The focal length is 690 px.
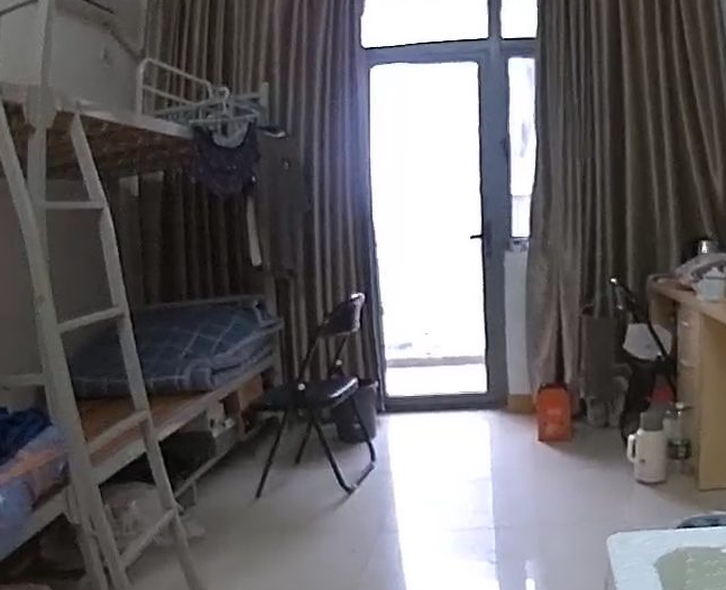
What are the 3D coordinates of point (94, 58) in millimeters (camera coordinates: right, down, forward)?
(-1551, -1309, 3488)

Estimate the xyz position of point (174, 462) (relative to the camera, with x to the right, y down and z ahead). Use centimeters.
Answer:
(-84.6, 68.2, 288.0)

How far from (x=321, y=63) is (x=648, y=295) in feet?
7.019

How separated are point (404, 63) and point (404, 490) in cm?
233.2

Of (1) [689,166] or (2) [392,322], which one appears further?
(2) [392,322]

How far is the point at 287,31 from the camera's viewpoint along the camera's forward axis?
12.057 feet

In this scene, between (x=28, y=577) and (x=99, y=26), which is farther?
(x=99, y=26)

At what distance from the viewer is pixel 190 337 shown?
327.0cm

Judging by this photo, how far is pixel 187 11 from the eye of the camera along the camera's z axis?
12.422 feet

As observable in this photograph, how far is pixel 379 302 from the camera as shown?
3.781 meters

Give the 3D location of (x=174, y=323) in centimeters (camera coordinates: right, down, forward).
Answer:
(-96.3, 11.6, 341.9)

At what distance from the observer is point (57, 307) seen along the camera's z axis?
3.225m

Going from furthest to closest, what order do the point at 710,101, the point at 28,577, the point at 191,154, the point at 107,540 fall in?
the point at 710,101, the point at 191,154, the point at 28,577, the point at 107,540

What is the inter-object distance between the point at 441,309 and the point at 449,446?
0.894 metres

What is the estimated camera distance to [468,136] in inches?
146.20

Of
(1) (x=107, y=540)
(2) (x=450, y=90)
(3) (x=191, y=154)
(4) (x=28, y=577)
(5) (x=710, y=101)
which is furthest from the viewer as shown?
(2) (x=450, y=90)

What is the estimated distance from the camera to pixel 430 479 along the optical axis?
2768mm

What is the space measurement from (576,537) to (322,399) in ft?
3.914

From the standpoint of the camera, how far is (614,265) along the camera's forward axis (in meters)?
3.381

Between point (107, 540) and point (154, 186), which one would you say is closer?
point (107, 540)

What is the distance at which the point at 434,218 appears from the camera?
148.80 inches

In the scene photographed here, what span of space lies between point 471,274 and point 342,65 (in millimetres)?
1368

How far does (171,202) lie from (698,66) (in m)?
2.978
